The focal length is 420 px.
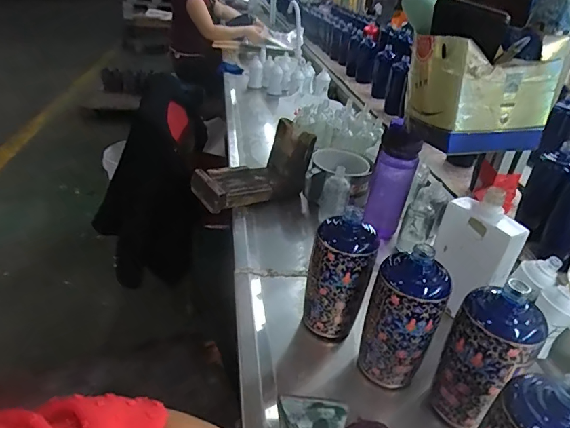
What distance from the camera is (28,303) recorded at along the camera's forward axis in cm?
160.9

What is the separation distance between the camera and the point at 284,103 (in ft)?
4.451

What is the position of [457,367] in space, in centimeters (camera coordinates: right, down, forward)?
(18.8, 16.7, 45.7)

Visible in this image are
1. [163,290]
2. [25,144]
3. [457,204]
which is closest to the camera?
[457,204]

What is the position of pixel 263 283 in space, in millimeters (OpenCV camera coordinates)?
(-38, 121, 732)

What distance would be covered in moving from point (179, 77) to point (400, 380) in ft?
7.884

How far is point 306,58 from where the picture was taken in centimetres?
199.6

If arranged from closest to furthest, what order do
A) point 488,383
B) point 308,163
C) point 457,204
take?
1. point 488,383
2. point 457,204
3. point 308,163

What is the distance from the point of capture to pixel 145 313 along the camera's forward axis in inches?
54.80

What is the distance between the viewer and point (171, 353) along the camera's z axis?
4.042 feet

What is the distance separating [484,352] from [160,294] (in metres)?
1.156

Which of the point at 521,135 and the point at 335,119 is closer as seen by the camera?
the point at 521,135

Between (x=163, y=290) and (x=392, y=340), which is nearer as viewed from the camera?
(x=392, y=340)

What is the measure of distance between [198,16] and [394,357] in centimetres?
212.8

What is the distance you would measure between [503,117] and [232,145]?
743 mm

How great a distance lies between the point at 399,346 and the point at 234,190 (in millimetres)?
471

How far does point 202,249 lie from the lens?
1.395 meters

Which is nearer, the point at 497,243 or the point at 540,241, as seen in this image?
the point at 497,243

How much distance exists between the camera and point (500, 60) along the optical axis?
1.585 feet

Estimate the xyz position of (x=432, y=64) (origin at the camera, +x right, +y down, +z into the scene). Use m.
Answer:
(0.185, -0.187, 0.528)

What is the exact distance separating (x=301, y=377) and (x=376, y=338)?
0.507 feet

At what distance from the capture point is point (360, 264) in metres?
0.518

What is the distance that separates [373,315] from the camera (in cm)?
50.9
